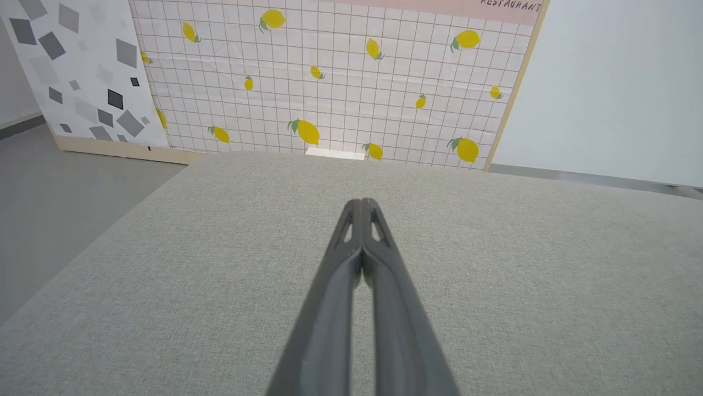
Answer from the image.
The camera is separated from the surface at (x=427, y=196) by 39.6 cm.
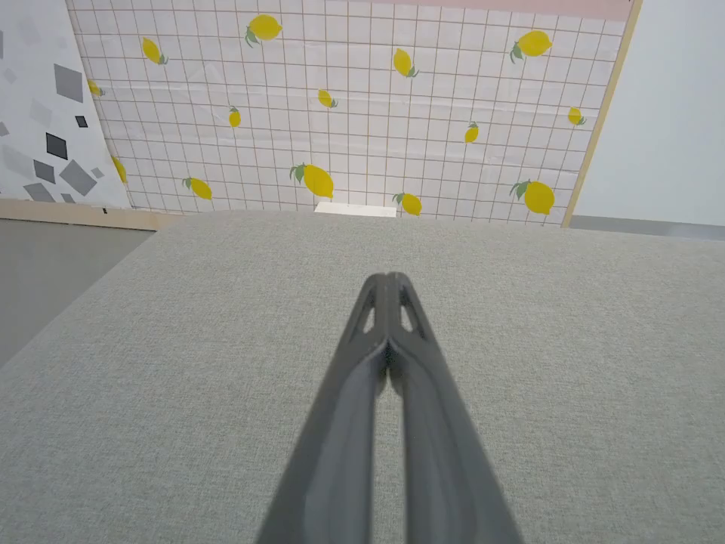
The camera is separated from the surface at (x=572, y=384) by 26.6 cm.
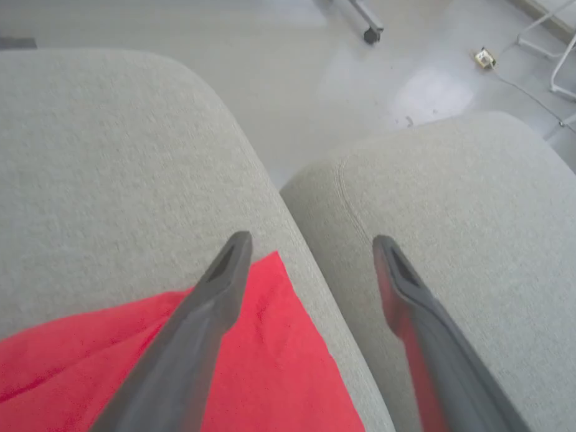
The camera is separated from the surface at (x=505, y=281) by 31.6 cm.
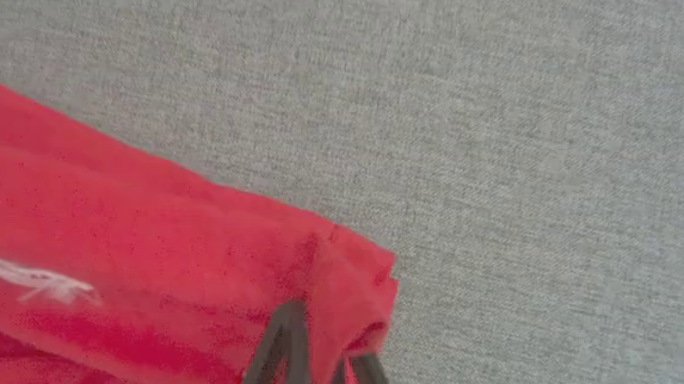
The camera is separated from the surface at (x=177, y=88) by 17.1 cm.
